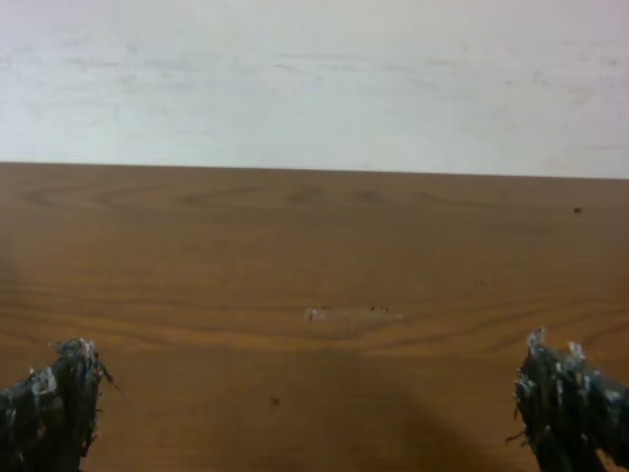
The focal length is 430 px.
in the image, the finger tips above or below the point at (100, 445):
Above
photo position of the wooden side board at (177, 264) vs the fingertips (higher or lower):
Higher
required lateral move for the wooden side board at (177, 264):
Left
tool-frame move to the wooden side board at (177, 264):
4.6 inches to the left, 5.0 inches down, 11.4 inches forward
